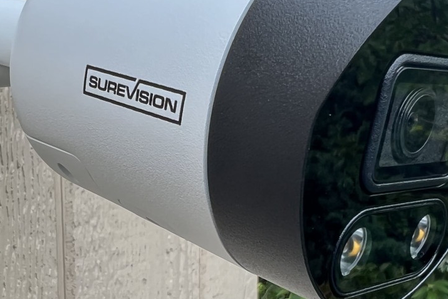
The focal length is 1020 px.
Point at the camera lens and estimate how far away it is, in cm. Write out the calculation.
Pixel: (415, 122)
Opposite edges: (403, 157), (425, 89)
Size in pixels = sqrt((425 - 403)^2 + (157 - 89)^2) = 71 px
Physical size ≈ 1.5 cm
Depth = focal length * physical size / size in pixels = 1020 * 1.5 / 71 = 21.5 cm
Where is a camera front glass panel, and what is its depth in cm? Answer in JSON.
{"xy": [400, 146], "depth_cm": 21.4}
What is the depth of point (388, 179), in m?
0.214
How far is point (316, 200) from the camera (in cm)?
20.1
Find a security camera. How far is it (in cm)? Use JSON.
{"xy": [230, 86], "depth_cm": 20.3}
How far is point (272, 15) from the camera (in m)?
0.202
